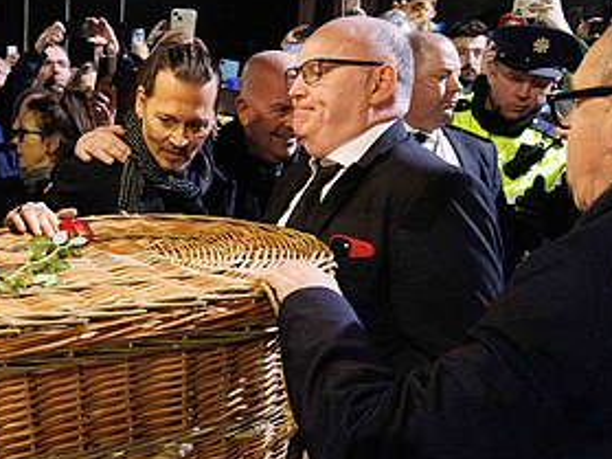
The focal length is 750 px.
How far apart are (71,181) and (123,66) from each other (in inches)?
197

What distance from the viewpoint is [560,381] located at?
94 centimetres

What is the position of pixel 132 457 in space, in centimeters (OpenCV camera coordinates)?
(-26, 34, 109)

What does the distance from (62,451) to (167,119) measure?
1.43 m

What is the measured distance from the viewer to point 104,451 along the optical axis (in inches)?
41.8

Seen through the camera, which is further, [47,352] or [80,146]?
[80,146]

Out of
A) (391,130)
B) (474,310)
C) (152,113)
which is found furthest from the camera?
(152,113)

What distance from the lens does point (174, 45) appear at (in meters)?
2.32

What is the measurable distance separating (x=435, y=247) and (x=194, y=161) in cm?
120

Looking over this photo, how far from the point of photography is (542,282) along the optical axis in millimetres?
980

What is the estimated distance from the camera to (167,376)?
1.11m

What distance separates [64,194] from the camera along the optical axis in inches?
99.0

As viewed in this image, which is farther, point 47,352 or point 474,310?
point 474,310

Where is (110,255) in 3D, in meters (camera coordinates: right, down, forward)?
(-0.37, 0.05, 1.39)

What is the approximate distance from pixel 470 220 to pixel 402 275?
0.20 m

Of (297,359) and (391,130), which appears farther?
(391,130)

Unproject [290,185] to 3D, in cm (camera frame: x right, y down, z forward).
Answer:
(-5, -14, 233)

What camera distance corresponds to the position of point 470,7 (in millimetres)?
13578

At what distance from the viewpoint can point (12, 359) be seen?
961 mm

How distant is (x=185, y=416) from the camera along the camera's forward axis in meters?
1.14

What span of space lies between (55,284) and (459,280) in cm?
87

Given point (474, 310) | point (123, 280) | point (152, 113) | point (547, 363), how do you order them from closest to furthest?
point (547, 363), point (123, 280), point (474, 310), point (152, 113)

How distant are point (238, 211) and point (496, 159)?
1.39 metres
